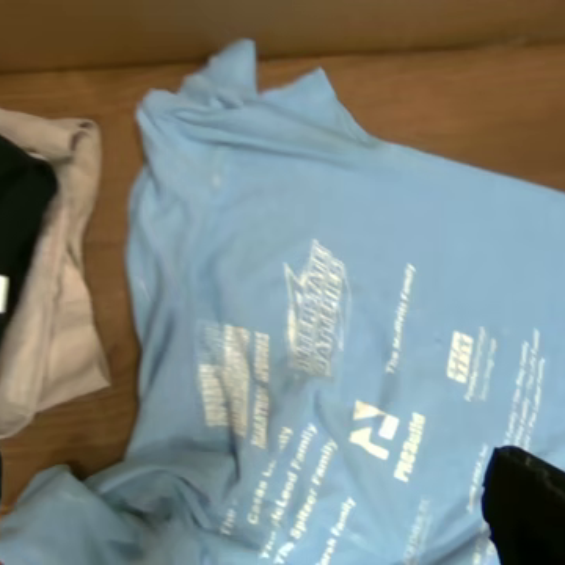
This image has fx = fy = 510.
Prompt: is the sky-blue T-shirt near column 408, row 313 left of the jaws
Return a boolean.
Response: false

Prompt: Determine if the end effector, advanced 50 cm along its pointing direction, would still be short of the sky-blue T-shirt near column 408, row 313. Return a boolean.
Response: false

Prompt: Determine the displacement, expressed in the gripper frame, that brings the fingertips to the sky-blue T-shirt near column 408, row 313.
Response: right by 14.3 cm, down by 14.9 cm and forward by 32.1 cm

